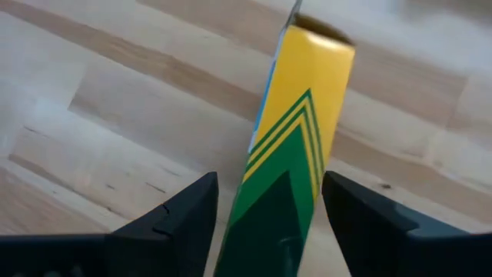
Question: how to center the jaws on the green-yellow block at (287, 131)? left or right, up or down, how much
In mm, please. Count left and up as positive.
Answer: -3, 27

